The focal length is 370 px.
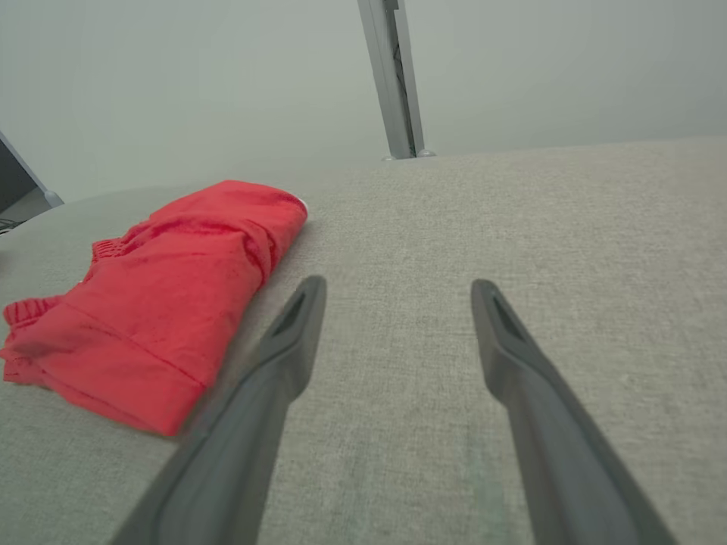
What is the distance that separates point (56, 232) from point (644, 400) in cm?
57.2

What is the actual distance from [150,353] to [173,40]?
69.7 cm

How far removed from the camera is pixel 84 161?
94.0cm

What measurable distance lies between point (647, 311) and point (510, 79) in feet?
1.676

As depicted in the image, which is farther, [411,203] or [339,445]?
[411,203]

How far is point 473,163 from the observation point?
13.34 inches

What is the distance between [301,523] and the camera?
14.3 cm

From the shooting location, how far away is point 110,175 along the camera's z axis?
3.112ft

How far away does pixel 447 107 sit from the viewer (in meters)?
0.611

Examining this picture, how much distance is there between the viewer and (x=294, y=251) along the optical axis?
0.909 feet

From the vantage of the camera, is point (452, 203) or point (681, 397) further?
point (452, 203)

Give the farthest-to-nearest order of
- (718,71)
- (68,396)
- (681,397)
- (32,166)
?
(32,166), (718,71), (68,396), (681,397)

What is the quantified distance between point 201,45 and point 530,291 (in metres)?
0.715

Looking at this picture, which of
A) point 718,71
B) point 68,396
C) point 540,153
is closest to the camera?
point 68,396

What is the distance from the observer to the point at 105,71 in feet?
2.464

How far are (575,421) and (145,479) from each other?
0.187 metres

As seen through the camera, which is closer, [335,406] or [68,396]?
[335,406]

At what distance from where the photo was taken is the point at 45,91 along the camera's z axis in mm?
829

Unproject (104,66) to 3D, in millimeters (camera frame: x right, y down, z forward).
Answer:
(-500, -398, 745)

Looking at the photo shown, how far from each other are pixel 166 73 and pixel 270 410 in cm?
82.8

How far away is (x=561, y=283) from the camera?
19.0 centimetres

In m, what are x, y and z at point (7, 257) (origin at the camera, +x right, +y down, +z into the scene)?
(-0.383, -0.016, 0.424)

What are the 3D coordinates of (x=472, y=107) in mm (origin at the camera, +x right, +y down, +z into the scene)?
(181, -275, 596)
